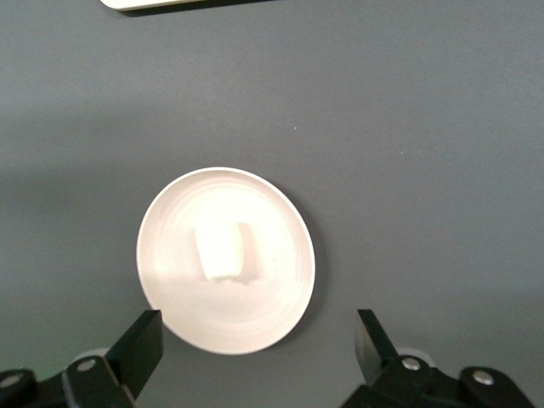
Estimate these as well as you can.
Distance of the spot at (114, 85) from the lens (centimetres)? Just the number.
38.0
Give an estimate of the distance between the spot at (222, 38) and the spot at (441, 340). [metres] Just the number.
0.385
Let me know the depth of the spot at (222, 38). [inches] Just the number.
13.7
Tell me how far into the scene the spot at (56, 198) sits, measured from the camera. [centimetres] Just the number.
41.0
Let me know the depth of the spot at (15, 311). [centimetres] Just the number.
44.0
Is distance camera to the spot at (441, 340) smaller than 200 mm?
No.
